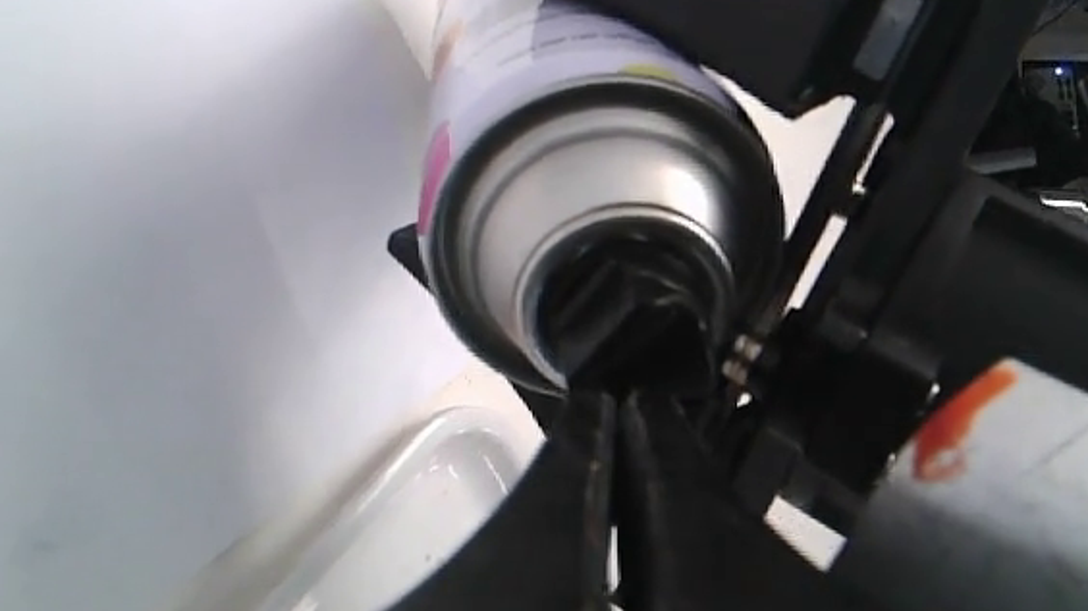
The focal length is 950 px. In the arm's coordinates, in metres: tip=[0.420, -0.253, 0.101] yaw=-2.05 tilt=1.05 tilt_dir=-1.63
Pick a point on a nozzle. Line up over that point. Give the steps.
Nozzle: pixel (618, 309)
Where the gripper would land: (59, 405)
Offset right in the picture ≈ -0.001 m
Offset up in the picture ≈ 0.024 m
Picture right, in the arm's axes = (cos(yaw), sin(yaw)) = (cos(-2.05), sin(-2.05)) = (-0.461, -0.887)
Picture up, in the arm's axes = (-sin(yaw), cos(yaw)) = (0.887, -0.461)
Move = offset right × picture right + offset up × picture up = -0.001 × (-0.461, -0.887) + 0.024 × (0.887, -0.461) = (0.022, -0.010) m
Goal = tip + move = (0.420, -0.253) + (0.022, -0.010) = (0.442, -0.263) m
Distance to move = √(0.022² + (-0.010)²) = 0.024 m
Lined up to begin with (within 0.02 m)? 0.024 ≥ 0.02, so no
